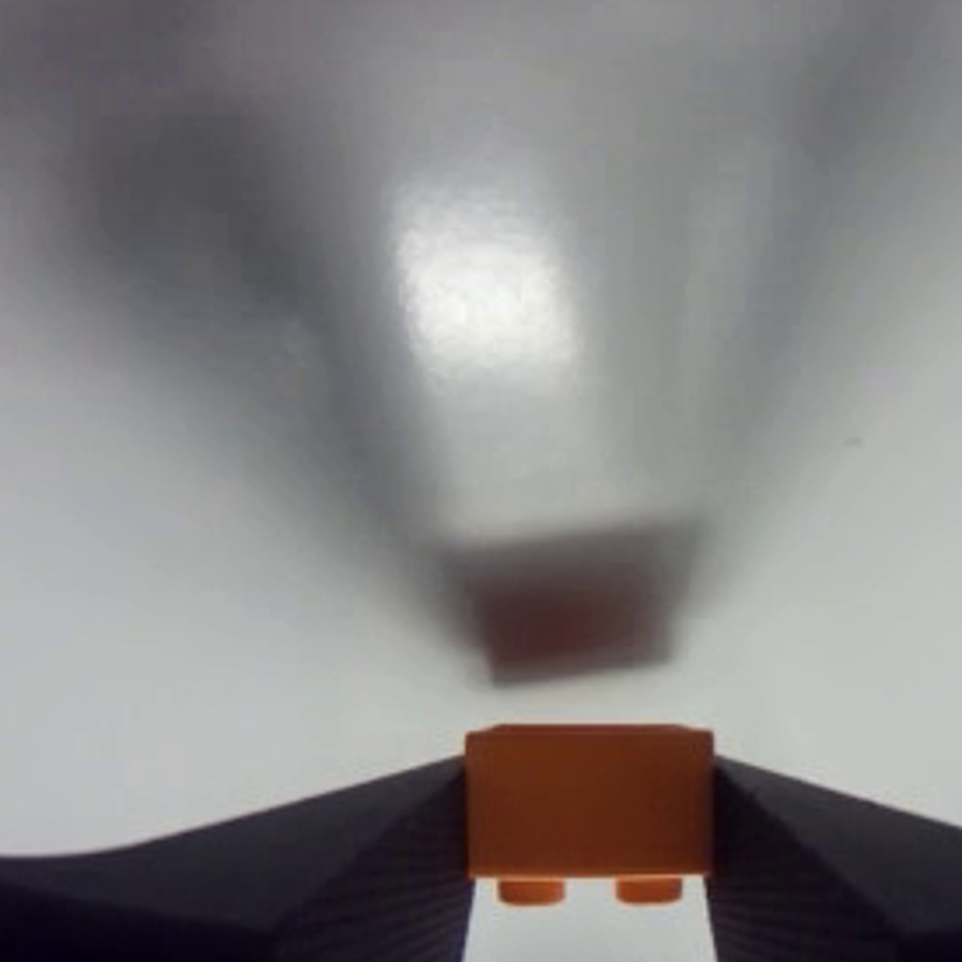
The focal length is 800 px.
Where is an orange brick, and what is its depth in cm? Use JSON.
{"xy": [589, 809], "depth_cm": 9.5}
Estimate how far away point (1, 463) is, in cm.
7.6
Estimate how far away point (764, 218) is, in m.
0.072
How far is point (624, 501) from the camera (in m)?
0.100
